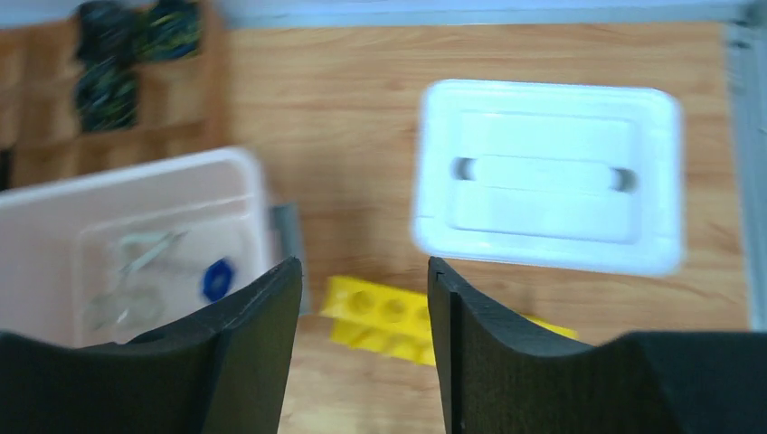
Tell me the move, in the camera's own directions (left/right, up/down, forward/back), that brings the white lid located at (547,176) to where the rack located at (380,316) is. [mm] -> 198 mm to the left / 141 mm down / 93 mm back
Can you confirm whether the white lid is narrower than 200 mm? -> no
